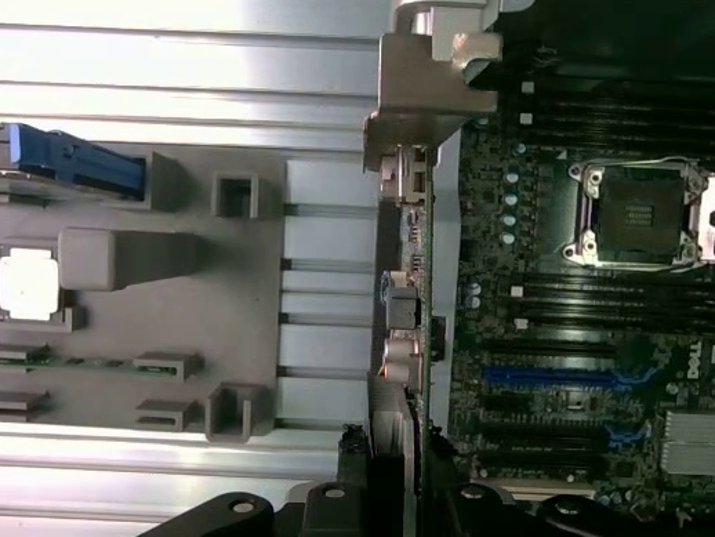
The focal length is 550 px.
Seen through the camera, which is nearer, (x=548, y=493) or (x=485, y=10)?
(x=485, y=10)

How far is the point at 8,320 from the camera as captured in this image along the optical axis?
38.5cm

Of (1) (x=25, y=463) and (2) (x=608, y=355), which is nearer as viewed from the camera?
(2) (x=608, y=355)

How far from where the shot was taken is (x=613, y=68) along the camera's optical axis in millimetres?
353

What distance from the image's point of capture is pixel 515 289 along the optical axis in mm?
359

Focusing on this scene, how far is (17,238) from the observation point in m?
0.389

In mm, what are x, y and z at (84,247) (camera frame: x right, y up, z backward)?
(-127, 10, -254)

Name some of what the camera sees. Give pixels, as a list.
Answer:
- gpu (400, 320)

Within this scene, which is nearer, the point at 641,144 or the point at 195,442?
the point at 641,144

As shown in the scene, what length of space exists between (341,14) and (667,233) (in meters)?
0.274

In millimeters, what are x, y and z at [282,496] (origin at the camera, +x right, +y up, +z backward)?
(-57, -172, -405)

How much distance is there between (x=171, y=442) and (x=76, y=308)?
0.120m

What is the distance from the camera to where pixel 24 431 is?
40.9cm

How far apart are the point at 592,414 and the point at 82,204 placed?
394 mm

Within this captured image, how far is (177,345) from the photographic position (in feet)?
1.306

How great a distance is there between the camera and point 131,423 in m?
0.384

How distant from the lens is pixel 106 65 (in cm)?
39.5

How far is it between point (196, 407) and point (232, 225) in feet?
0.446
